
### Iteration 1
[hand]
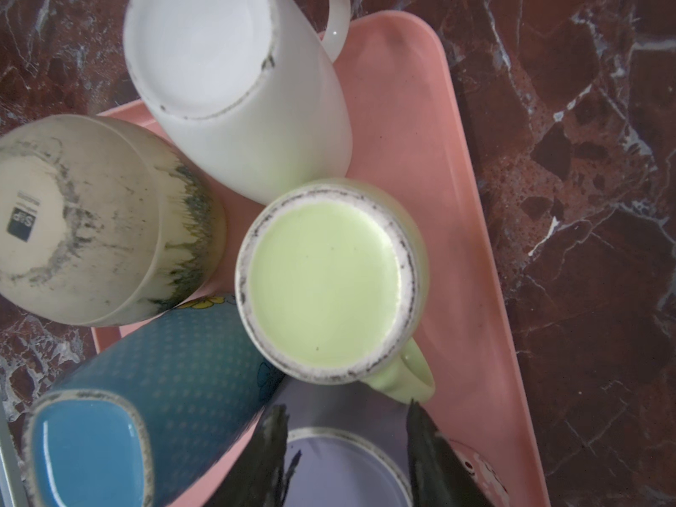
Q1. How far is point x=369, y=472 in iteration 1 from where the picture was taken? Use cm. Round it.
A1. 10cm.


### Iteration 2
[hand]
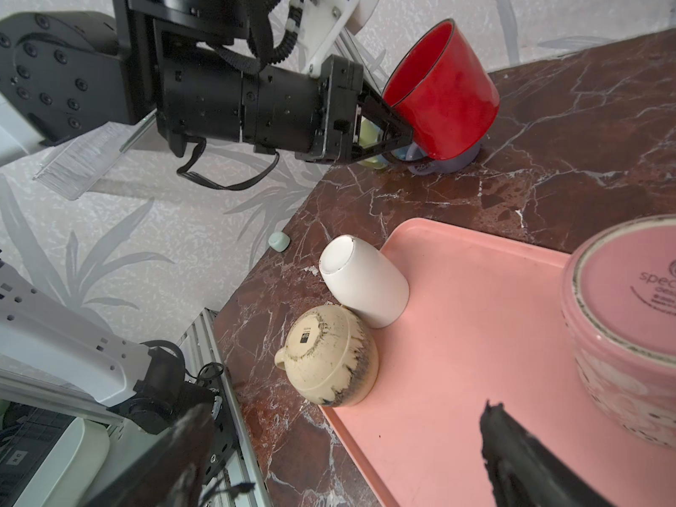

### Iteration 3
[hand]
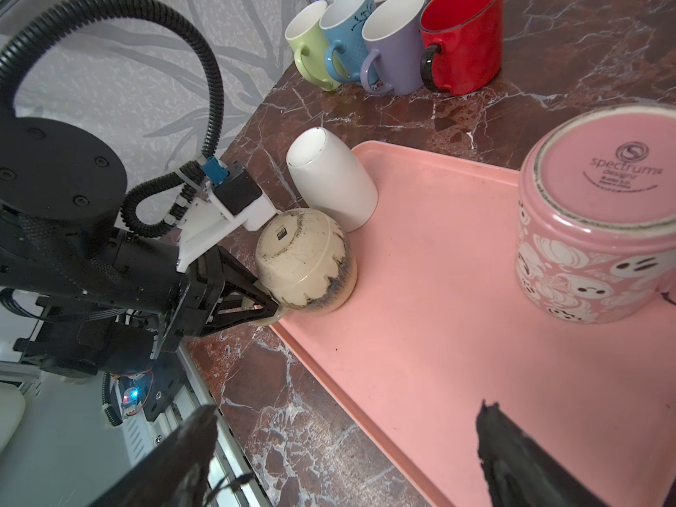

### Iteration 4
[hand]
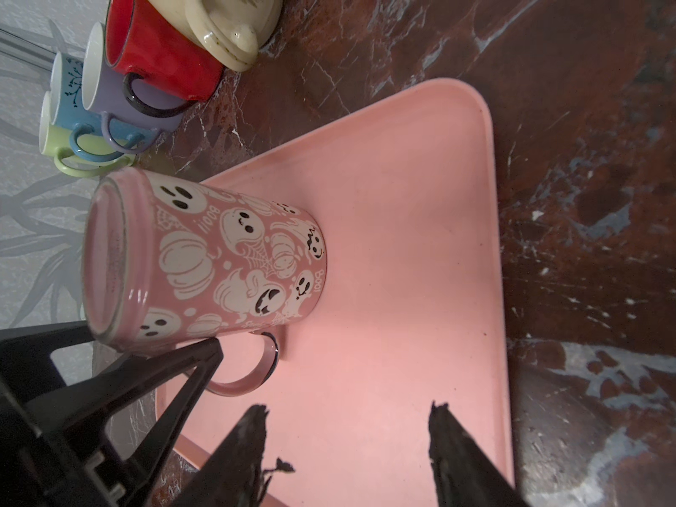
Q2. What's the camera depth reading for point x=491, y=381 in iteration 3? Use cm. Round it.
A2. 22cm.

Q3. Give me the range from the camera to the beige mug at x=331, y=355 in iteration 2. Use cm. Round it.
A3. 28cm.

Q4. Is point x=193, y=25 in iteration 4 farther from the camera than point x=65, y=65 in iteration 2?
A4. Yes.

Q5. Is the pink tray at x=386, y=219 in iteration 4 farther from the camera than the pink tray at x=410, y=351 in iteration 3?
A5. No.

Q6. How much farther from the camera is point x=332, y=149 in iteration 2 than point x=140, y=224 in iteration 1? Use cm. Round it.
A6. 8cm.

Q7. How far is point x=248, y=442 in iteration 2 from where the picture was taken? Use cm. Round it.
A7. 40cm.

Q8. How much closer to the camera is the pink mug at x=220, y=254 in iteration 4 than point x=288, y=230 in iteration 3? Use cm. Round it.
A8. 14cm.

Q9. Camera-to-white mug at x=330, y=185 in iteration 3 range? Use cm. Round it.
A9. 31cm.

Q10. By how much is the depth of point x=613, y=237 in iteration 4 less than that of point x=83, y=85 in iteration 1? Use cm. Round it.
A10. 10cm.

